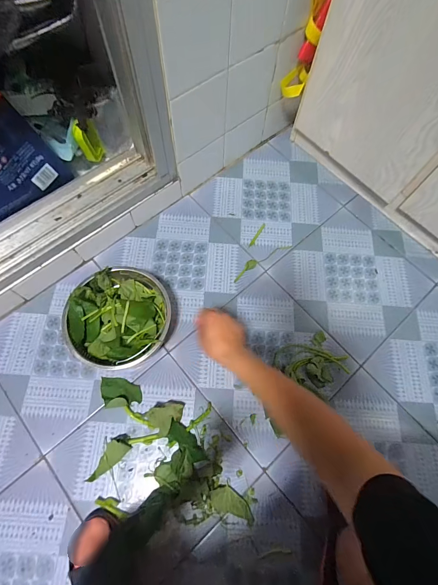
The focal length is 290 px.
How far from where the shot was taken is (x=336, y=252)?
74.3cm

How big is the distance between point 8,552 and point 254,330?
23.36 inches

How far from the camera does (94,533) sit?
0.498 m

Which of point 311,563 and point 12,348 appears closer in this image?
point 311,563

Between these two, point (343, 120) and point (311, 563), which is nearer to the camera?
point (311, 563)

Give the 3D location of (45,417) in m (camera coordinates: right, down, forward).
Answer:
(-0.348, 0.251, 0.588)

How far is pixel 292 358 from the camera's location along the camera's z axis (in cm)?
64.5

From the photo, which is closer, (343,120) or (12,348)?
(12,348)

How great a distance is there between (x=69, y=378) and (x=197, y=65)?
69.0 cm

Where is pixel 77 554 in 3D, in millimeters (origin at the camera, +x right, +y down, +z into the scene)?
(-235, 434, 487)

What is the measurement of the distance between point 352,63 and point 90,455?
3.107 ft

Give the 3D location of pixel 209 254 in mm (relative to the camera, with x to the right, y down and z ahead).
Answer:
(-23, -93, 728)

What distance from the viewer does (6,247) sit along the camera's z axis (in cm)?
60.3

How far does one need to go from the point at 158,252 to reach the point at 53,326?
288 mm

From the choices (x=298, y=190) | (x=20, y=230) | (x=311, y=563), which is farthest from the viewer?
(x=298, y=190)

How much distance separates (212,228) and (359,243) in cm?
37.9

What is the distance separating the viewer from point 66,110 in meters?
0.635

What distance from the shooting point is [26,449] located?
56.5 cm

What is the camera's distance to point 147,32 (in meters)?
0.445

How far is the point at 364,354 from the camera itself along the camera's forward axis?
0.653m

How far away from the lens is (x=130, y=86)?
531 millimetres

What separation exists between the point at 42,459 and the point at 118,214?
0.519 metres

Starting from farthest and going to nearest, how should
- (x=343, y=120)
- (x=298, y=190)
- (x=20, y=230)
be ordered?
(x=298, y=190) → (x=343, y=120) → (x=20, y=230)
